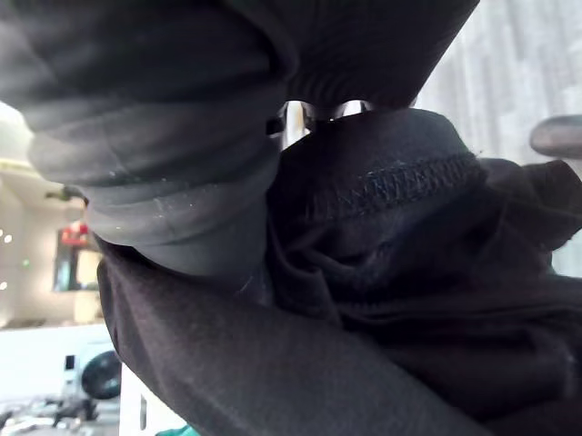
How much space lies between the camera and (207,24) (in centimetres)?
4.2

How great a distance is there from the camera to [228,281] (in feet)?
0.227

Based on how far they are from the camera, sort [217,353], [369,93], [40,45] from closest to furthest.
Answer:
[40,45]
[217,353]
[369,93]

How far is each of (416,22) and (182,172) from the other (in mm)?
63

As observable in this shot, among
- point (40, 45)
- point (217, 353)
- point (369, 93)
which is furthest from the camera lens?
point (369, 93)

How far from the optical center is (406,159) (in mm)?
76

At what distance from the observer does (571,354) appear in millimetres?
64

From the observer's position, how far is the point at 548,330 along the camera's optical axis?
2.77 inches

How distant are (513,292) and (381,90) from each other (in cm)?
6.9

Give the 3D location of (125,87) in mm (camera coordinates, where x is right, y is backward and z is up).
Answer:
(-25, -44, 22)

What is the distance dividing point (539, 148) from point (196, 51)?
0.661m

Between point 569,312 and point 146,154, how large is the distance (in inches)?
4.47

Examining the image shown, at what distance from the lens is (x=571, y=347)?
0.214ft

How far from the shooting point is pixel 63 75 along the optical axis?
0.127 feet

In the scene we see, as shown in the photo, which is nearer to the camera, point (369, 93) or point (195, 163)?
point (195, 163)

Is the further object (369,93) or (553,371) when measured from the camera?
(369,93)

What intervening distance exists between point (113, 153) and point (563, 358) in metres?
0.106

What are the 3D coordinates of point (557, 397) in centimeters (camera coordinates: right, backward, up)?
(6.1, -5.8, -3.8)

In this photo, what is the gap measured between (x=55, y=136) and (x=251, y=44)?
3.7 centimetres

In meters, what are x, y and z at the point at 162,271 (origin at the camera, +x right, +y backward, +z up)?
(-0.029, -0.067, -0.011)

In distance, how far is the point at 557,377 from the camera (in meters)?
0.060

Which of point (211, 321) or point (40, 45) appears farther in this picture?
point (211, 321)

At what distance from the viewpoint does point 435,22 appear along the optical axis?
0.065 meters
